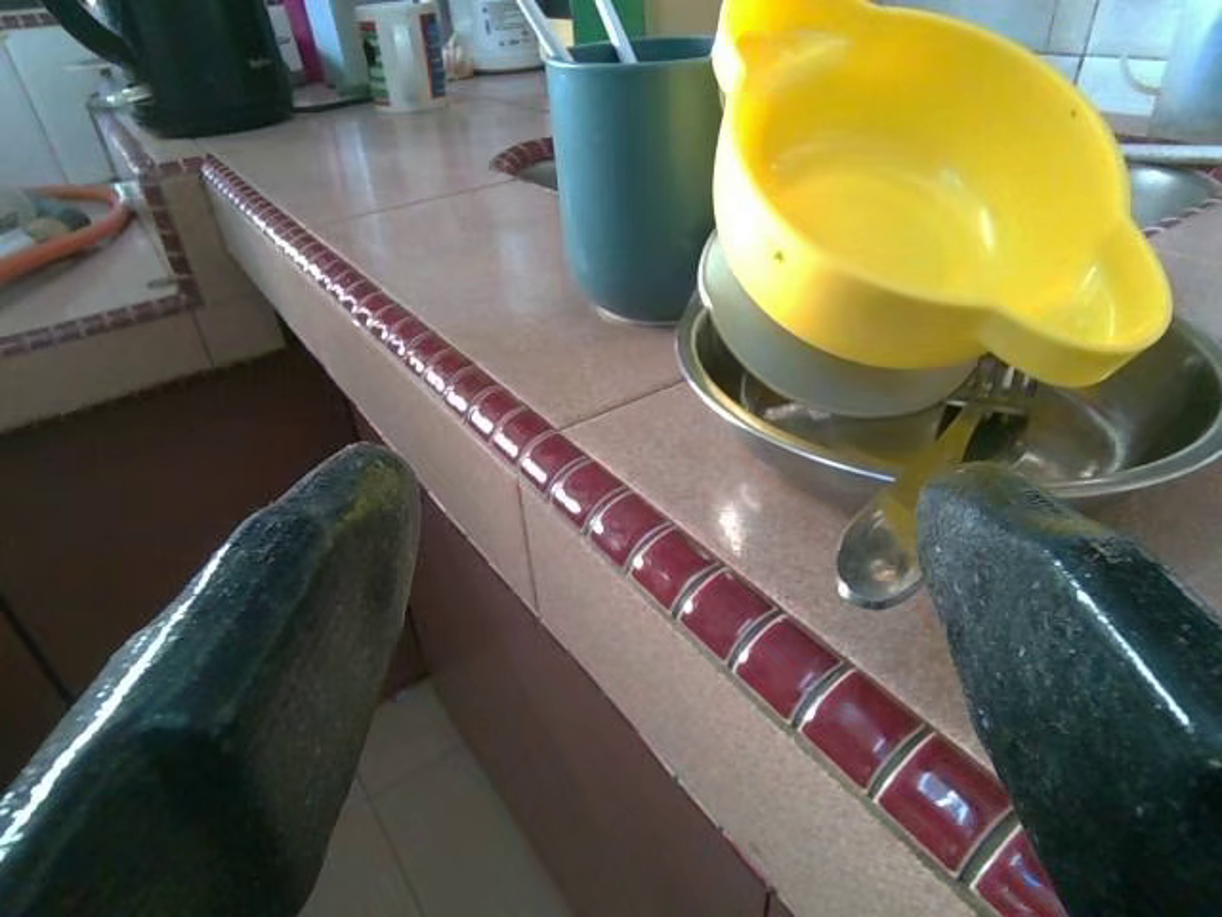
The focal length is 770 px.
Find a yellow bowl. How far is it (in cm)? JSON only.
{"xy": [923, 191], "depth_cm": 23.5}
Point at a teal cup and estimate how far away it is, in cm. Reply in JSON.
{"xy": [634, 125], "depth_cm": 25.6}
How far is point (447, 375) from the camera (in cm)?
28.6
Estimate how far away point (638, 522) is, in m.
0.205
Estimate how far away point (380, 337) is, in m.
0.326
